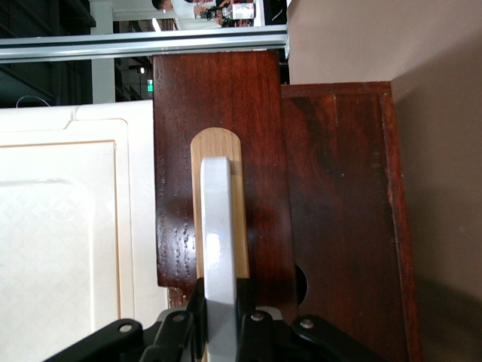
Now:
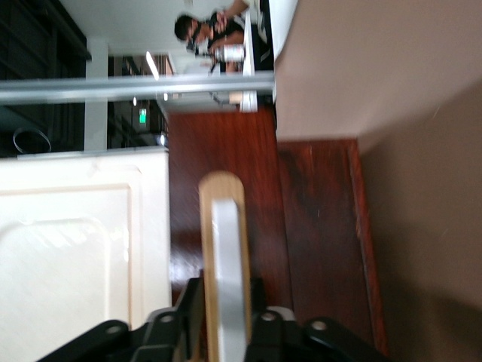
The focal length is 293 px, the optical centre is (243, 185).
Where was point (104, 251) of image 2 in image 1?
[86, 217]
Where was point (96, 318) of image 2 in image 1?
[81, 294]
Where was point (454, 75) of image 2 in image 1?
out of view
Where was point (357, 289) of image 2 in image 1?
[386, 265]
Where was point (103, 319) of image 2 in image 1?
[88, 294]
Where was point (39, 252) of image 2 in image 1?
[12, 218]
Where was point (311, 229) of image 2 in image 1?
[332, 193]
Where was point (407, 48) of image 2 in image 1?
out of view
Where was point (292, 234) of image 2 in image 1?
[309, 199]
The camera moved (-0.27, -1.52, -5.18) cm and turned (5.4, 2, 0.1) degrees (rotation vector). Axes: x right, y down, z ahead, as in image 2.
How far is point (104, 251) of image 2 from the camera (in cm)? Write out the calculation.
Same point in image 1: (86, 217)
Lens distortion: small
With the camera's turn undone = (86, 217) rotated by (-5.4, -2, -0.1) degrees = (70, 247)
Parallax in x = 70 - 104 = -34 px
Pixels from centre = 70 - 243 = -173 px
Depth = (focal length × move right - pixels from centre × move ahead) / parallax = (293 × (-0.27) - (-173) × (-5.18)) / (-34) = (-79.11 - 896.14) / (-34) = -975.25 / (-34) = 28.7 cm
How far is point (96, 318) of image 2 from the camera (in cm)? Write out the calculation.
Same point in image 1: (81, 294)
Lens distortion: small
With the camera's turn undone = (81, 294) rotated by (-5.4, -2, -0.1) degrees = (60, 330)
Parallax in x = 60 - 96 = -36 px
Pixels from centre = 60 - 243 = -183 px
Depth = (focal length × move right - pixels from centre × move ahead) / parallax = (293 × (-0.27) - (-183) × (-5.18)) / (-36) = (-79.11 - 947.94) / (-36) = -1027.05 / (-36) = 28.5 cm
